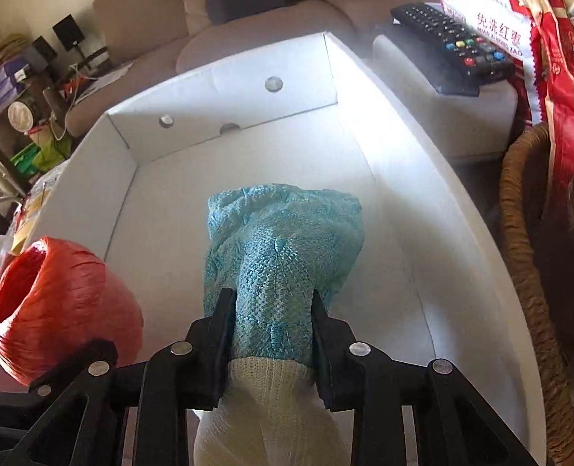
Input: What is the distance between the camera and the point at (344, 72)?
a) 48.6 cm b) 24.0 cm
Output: b
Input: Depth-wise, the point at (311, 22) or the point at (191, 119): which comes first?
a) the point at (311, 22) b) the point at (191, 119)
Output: b
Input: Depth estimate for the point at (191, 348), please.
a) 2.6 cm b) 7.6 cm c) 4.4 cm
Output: b
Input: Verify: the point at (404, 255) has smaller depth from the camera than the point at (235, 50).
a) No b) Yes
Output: b
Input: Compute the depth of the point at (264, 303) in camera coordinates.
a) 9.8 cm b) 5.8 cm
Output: a
